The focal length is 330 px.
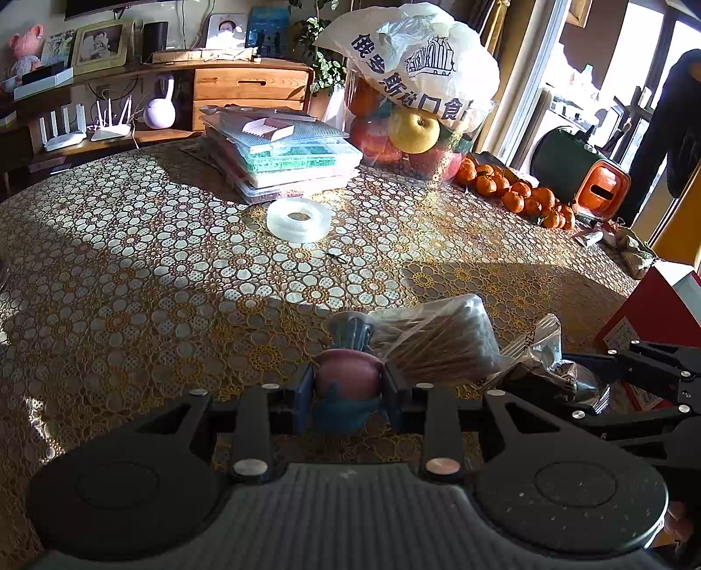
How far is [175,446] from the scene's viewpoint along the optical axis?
0.06m

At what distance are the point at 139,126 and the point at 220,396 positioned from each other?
1605 millimetres

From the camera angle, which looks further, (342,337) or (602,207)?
(602,207)

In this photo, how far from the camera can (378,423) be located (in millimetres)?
182

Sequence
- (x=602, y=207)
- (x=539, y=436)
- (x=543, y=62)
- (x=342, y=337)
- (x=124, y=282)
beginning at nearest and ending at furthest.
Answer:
1. (x=539, y=436)
2. (x=342, y=337)
3. (x=124, y=282)
4. (x=602, y=207)
5. (x=543, y=62)

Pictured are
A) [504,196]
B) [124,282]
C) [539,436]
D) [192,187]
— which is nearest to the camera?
[539,436]

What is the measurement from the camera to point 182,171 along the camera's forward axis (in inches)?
13.45

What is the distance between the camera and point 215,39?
46.12 inches

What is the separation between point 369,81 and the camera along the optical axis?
1.163 ft

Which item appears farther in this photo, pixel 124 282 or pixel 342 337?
pixel 124 282

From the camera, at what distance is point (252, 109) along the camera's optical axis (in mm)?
356

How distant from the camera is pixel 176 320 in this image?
0.20 m

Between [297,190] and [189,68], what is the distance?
48.91 inches

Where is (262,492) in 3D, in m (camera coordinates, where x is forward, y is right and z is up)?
(0.053, -0.016, -0.038)

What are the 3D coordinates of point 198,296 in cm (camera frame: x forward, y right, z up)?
(22.0, -10.7, -0.3)

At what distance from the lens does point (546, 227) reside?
45.6 cm

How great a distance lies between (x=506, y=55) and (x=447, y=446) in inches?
67.98

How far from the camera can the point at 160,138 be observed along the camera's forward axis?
3.823 ft

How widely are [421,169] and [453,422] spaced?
41.4cm

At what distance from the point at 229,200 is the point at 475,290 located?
0.851ft

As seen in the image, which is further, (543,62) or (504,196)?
(543,62)

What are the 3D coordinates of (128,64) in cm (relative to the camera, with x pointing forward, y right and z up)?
(102.3, -105.8, 109.9)

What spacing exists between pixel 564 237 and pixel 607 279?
4.09 inches
